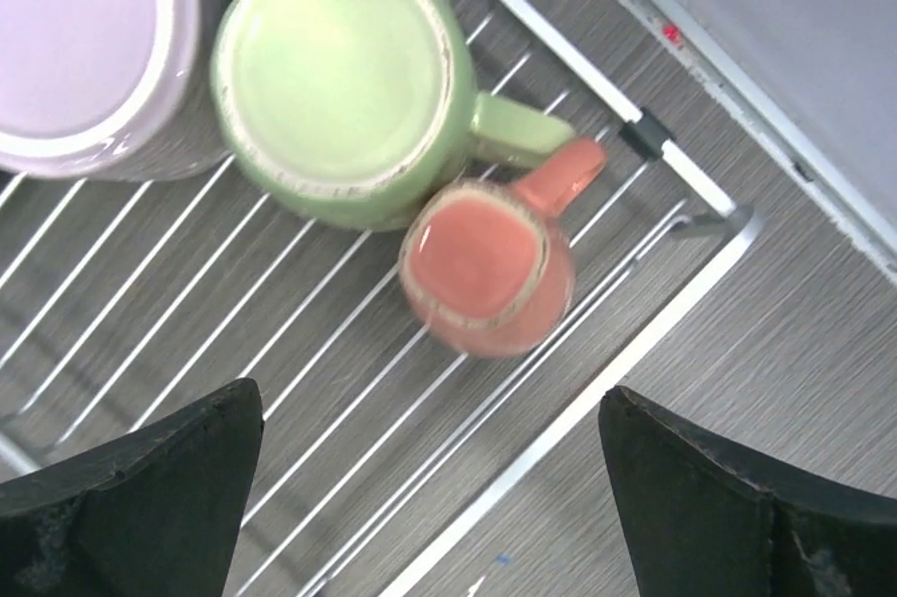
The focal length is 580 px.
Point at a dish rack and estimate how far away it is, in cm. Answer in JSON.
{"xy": [23, 378], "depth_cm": 32.8}
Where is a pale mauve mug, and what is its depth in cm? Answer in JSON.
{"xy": [58, 86], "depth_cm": 18.2}
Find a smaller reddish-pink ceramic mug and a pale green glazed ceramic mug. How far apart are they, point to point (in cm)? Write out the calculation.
Smaller reddish-pink ceramic mug: pixel (483, 253), depth ~ 17.7 cm
Pale green glazed ceramic mug: pixel (358, 114), depth ~ 17.1 cm
Gap in the image plane ~ 5.5 cm
Depth gap = 17.7 - 17.1 = 0.6 cm
Distance = sqrt(gap in the image plane**2 + depth gap**2) = sqrt(5.5**2 + 0.6**2) = 5.5 cm
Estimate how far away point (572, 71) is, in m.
0.232
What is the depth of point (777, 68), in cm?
31.5
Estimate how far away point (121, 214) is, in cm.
31.3
